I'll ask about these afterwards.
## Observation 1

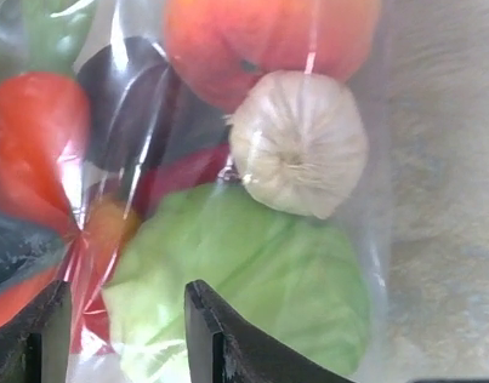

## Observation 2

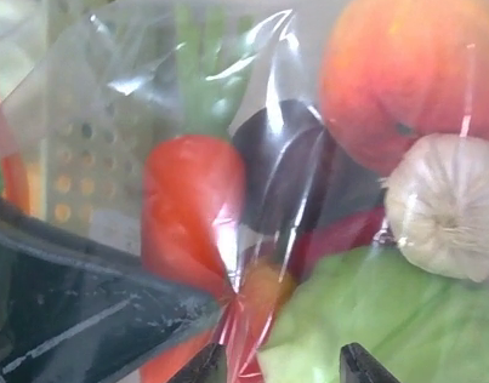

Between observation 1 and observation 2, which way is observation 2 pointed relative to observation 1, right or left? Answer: Left.
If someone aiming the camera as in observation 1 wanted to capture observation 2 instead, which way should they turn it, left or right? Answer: Left.
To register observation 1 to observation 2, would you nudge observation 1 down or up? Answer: Down.
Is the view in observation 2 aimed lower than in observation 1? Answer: No.
